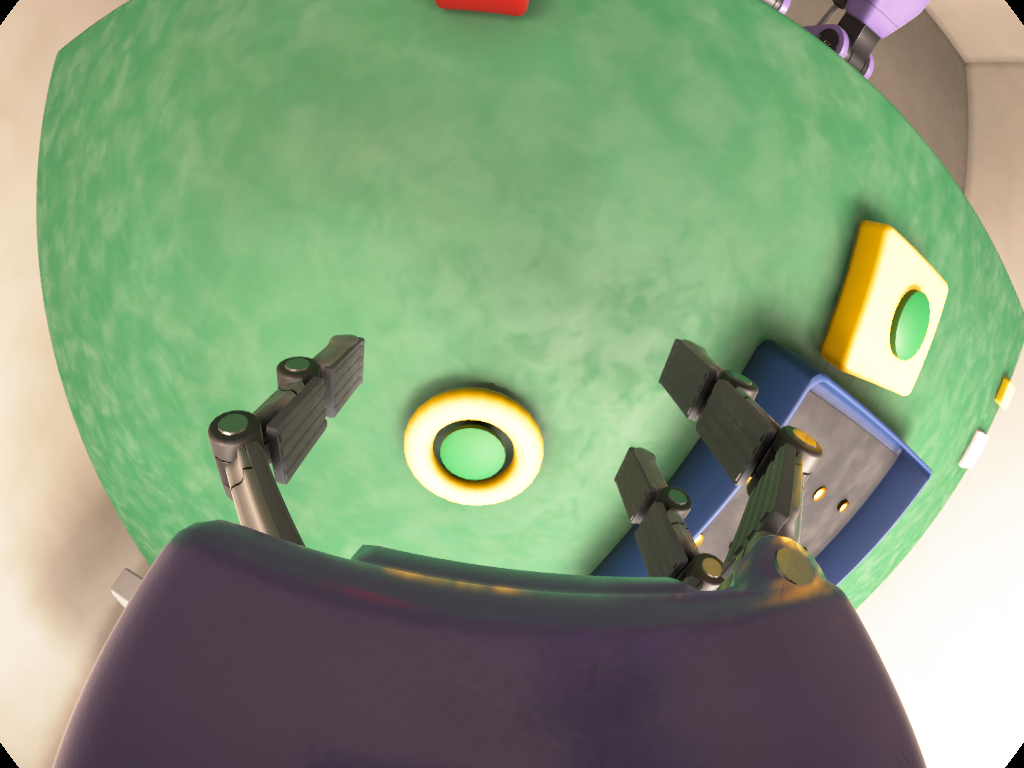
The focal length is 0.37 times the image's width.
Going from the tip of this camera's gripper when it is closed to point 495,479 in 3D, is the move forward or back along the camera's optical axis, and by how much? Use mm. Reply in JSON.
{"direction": "forward", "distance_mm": 163}

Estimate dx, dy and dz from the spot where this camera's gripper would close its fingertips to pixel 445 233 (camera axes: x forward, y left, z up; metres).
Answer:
(0.088, 0.043, 0.104)

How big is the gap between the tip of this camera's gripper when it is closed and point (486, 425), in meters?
0.16

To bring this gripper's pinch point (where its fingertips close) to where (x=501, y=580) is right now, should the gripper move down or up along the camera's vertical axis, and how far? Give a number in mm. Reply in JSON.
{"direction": "down", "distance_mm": 18}

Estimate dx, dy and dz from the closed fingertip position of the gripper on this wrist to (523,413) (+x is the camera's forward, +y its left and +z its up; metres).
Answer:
(0.131, -0.010, -0.018)

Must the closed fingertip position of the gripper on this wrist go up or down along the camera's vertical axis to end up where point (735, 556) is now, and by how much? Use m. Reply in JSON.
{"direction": "down", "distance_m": 0.030}

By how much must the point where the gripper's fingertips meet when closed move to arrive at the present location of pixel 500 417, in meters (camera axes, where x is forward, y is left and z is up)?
(0.124, 0.007, -0.020)

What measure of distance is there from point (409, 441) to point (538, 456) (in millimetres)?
101

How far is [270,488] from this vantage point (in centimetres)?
6.5

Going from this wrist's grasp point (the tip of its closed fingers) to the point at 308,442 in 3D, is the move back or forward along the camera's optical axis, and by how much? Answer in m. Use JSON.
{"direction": "back", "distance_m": 0.045}

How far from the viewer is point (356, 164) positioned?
0.21 metres

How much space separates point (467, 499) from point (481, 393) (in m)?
0.10

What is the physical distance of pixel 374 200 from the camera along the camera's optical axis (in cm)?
22.2

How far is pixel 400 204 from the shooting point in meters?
0.22

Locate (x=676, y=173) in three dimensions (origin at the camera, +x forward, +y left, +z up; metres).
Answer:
(0.214, -0.113, 0.145)

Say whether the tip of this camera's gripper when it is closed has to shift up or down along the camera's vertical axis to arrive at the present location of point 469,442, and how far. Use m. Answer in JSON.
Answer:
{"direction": "down", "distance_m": 0.041}

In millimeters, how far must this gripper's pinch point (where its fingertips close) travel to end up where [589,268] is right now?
140

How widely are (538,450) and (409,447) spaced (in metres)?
0.10

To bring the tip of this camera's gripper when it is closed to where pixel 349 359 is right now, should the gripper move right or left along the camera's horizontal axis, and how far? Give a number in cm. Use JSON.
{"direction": "left", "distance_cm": 5.7}

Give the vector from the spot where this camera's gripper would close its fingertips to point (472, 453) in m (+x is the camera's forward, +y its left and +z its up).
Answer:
(0.143, 0.029, -0.050)
